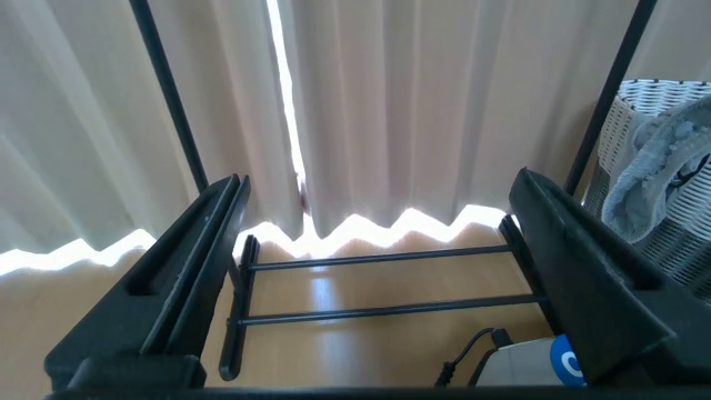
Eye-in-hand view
Say the depth of the spot at pixel <86, 253>. (in cm) Digits only.

104.6

What's the camera depth reading for the spot at pixel <686, 137>, in cm? Digits only.

52.6

distance the spot at pixel <86, 253> and the spot at pixel <39, 277>
(in cm) Digits only.

11.9

Guess how far the spot at pixel <598, 117> is from the lens. (in cm) Digits only.

64.0

Tell me if the spot at pixel <176, 119> is farther away than the spot at pixel <39, 277>. Yes or no?

No

Work out how far the spot at pixel <226, 109> is from the camera's viewpoint. (in cm) Digits only.

82.0

